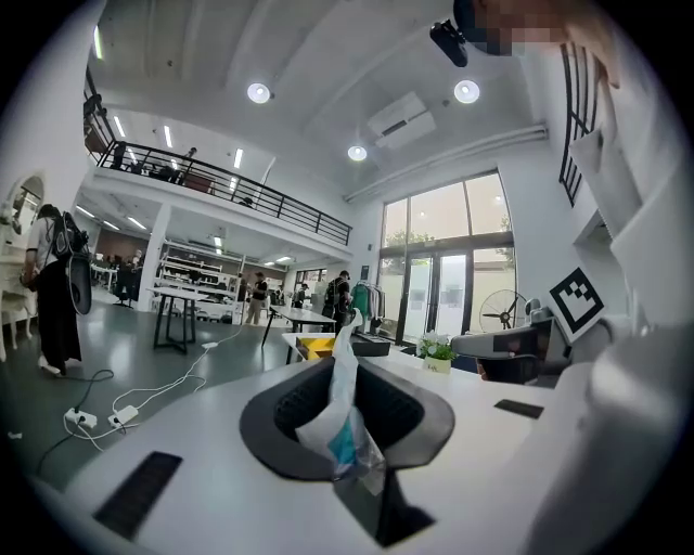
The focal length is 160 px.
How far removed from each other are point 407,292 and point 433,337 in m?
3.67

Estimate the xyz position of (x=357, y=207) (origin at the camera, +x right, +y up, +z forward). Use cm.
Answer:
(54.9, 261.5, 582.5)

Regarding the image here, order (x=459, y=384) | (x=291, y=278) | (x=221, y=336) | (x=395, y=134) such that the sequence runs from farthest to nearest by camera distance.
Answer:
(x=291, y=278) > (x=395, y=134) > (x=221, y=336) > (x=459, y=384)

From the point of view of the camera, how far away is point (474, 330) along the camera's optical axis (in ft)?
8.87

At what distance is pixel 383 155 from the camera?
4.20 m

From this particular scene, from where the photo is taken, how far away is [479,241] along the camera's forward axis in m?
2.88

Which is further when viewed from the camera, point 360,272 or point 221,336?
point 360,272

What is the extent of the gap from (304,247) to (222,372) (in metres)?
3.82

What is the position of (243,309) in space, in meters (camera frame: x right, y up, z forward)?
(-2.527, -0.823, 3.771)

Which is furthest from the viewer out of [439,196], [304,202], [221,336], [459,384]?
[304,202]

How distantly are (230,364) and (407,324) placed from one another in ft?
12.37

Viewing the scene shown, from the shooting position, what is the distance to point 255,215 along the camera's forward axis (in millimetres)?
3494

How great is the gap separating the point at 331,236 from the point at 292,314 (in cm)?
383.1

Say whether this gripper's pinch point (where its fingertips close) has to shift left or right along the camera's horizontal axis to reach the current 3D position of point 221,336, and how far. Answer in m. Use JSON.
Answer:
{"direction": "left", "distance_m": 2.135}

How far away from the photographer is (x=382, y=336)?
4410 millimetres

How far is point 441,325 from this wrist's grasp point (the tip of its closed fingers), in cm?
398.8

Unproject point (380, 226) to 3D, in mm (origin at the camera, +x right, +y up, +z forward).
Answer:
(1184, 1628, 4974)

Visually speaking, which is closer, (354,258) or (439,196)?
(439,196)

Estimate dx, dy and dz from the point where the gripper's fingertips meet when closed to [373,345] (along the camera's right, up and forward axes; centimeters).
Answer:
(14.9, -29.1, 67.5)

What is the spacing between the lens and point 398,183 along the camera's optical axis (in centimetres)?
455.0

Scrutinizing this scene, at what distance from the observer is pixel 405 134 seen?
10.357 ft

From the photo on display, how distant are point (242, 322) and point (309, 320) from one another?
2991 mm

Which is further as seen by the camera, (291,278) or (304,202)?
(291,278)

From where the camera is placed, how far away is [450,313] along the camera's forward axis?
3175mm

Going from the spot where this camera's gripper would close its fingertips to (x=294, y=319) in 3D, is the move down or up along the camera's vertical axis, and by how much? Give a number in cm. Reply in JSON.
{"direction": "down", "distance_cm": 40.9}

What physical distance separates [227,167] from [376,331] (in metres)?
8.19

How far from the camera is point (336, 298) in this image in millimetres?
3364
